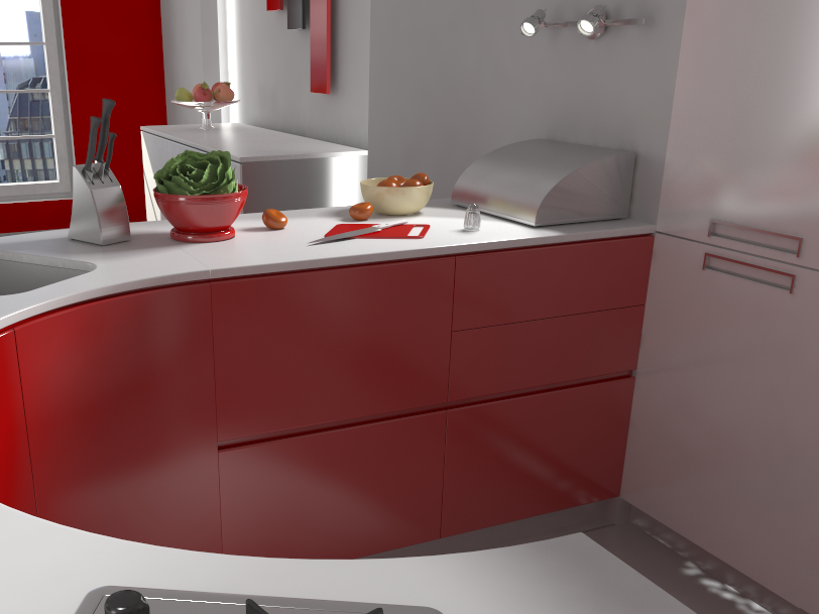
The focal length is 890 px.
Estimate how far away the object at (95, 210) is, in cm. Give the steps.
Opposite edges: (110, 170), (109, 244)
True size ≈ 17.6 cm
Apparent size = √((110 − 109)² + (244 − 170)²) = 74 px
Depth = focal length × true size ÷ apparent size = 890 × 17.6 ÷ 74 = 211.7 cm
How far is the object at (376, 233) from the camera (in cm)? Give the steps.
Opposite edges: (327, 232), (428, 230)
True size ≈ 25.3 cm
Apparent size = √((428 − 327)² + (232 − 230)²) = 101 px
Depth = focal length × true size ÷ apparent size = 890 × 25.3 ÷ 101 = 222.9 cm
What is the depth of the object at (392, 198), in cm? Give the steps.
Opposite edges: (360, 190), (430, 197)
True size ≈ 19.4 cm
Apparent size = √((430 − 360)² + (197 − 190)²) = 70 px
Depth = focal length × true size ÷ apparent size = 890 × 19.4 ÷ 70 = 246.7 cm
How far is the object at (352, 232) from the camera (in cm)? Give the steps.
Opposite edges: (307, 243), (408, 222)
True size ≈ 25.3 cm
Apparent size = √((408 − 307)² + (243 − 222)²) = 103 px
Depth = focal length × true size ÷ apparent size = 890 × 25.3 ÷ 103 = 218.6 cm
